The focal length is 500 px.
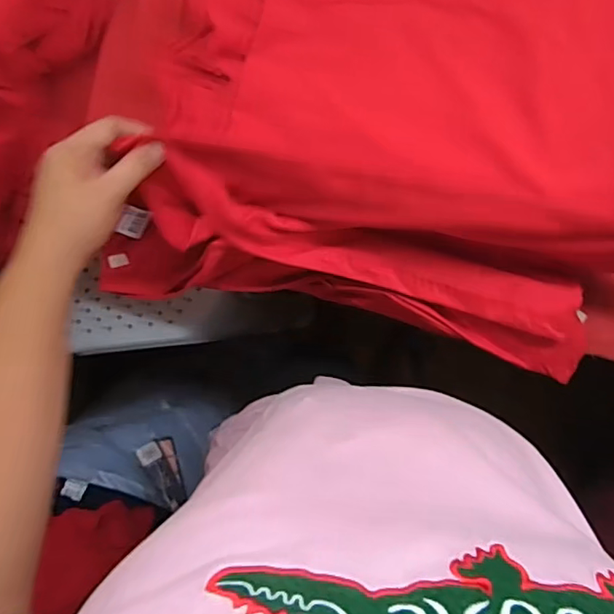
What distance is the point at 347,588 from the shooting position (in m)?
0.236

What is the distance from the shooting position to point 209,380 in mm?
1273

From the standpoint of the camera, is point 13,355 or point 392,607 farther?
point 13,355

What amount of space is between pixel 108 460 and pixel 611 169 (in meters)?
0.883

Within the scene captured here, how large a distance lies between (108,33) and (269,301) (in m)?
0.772

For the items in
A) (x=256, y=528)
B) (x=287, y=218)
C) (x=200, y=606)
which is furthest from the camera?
(x=287, y=218)

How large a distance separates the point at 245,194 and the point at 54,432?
23.2cm

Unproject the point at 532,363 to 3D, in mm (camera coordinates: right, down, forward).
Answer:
(237, 55, 508)

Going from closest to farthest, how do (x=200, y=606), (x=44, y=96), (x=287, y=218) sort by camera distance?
(x=200, y=606) < (x=287, y=218) < (x=44, y=96)

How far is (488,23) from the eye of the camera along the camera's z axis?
0.459 meters

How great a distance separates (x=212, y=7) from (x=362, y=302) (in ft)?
1.110

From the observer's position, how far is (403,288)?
495 mm

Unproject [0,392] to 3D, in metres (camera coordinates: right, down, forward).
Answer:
(-0.202, 0.050, 0.396)

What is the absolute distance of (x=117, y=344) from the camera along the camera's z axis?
0.834 m

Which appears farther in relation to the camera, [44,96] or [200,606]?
[44,96]

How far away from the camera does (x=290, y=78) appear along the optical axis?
19.54 inches

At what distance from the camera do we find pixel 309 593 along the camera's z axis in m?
0.232

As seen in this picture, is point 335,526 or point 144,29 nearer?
point 335,526

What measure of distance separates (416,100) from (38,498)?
0.456 m

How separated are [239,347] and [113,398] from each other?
0.917 ft

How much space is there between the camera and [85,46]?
55.4 cm

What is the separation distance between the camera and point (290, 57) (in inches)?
19.47

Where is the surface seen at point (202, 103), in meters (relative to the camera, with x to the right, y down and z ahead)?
(-0.102, -0.211, 0.506)
